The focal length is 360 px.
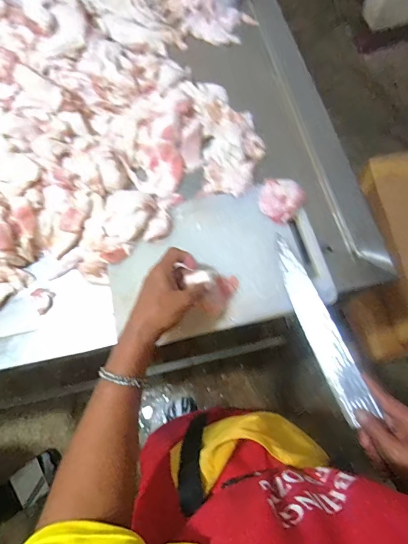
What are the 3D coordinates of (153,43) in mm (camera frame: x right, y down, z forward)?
(-103, -471, 737)

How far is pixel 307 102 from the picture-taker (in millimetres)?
673

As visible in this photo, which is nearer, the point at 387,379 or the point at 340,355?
the point at 340,355

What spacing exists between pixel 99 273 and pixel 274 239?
0.941 ft

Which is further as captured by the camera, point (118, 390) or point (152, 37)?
point (152, 37)

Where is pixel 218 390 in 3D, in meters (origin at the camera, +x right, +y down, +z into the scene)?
(0.051, 0.422, 1.277)

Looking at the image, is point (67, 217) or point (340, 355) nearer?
point (340, 355)

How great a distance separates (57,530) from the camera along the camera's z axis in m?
0.292

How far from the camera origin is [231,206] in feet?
2.024

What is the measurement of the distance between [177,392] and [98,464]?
978 millimetres

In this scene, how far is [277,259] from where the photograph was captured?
1.844 ft

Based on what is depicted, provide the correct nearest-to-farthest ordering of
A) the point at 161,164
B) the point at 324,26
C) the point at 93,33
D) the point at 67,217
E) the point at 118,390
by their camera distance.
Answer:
the point at 118,390 < the point at 67,217 < the point at 161,164 < the point at 93,33 < the point at 324,26

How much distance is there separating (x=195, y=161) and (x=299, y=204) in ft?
0.679

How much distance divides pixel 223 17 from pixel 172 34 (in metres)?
0.113

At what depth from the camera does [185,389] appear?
4.226 feet

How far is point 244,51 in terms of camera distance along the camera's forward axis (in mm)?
735

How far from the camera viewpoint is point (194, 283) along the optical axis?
49.4 cm

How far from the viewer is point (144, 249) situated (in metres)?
0.594

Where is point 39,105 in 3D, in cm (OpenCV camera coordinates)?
(-28.0, -28.4, 60.9)

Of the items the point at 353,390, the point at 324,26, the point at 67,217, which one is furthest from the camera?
the point at 324,26

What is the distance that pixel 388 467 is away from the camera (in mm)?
426

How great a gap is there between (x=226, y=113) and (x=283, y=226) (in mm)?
244

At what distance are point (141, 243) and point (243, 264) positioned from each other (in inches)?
6.77
